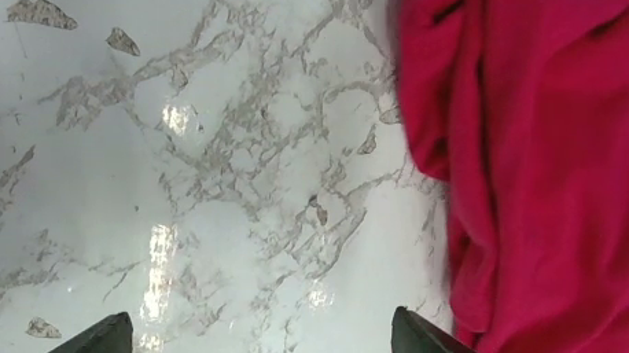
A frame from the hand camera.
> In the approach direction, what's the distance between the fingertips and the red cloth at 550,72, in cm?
9.4 cm
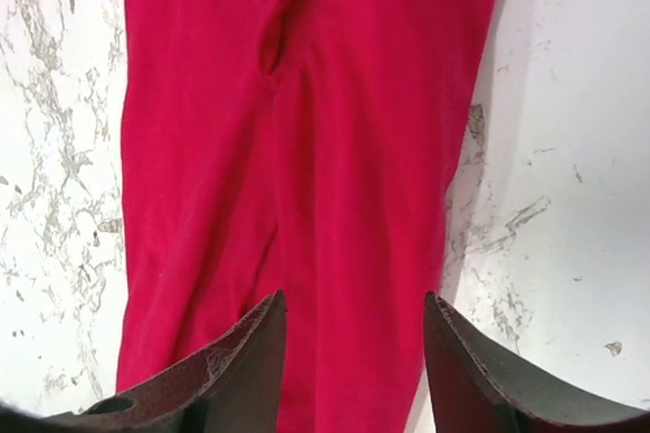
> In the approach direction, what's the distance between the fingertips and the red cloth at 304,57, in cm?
10.1 cm
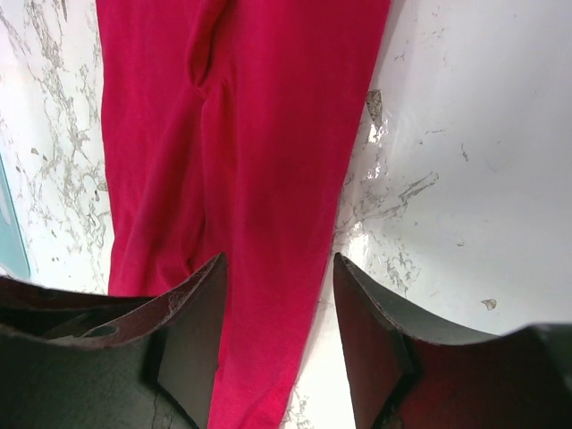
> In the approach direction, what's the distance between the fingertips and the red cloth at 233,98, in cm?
7.3 cm
